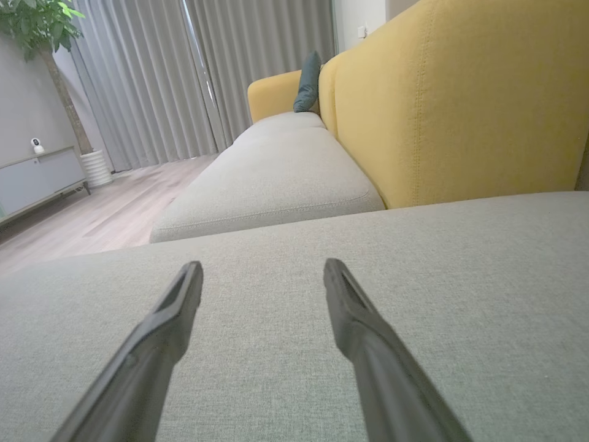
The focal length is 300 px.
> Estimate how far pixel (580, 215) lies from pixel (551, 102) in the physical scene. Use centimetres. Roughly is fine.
Approximately 24 centimetres.
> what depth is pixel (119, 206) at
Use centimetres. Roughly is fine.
About 225 centimetres.
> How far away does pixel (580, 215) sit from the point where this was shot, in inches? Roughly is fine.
The depth is 15 inches.
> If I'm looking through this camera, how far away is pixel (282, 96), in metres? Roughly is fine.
Looks like 2.70 metres.
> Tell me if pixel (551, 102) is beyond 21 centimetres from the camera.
Yes
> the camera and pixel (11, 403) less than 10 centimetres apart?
No
